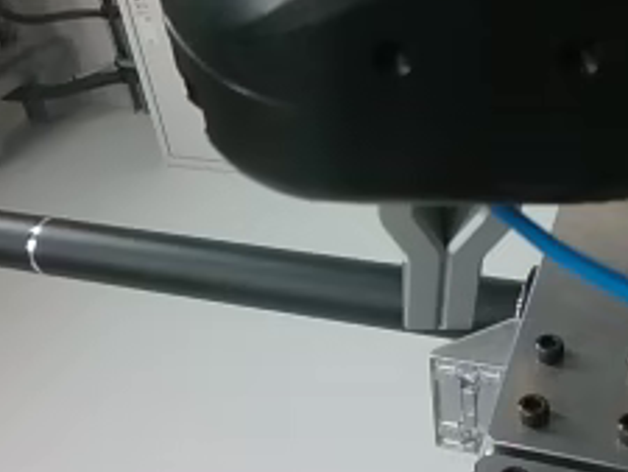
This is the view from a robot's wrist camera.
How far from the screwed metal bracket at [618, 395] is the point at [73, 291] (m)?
1.43 metres
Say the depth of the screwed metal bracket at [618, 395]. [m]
0.27 metres
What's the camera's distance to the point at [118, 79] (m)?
2.04 metres
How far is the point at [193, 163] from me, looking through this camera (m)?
1.86 metres
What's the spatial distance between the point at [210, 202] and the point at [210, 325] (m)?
0.36 metres
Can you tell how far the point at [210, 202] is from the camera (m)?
1.73 metres
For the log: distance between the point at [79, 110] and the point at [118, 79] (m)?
0.19 metres
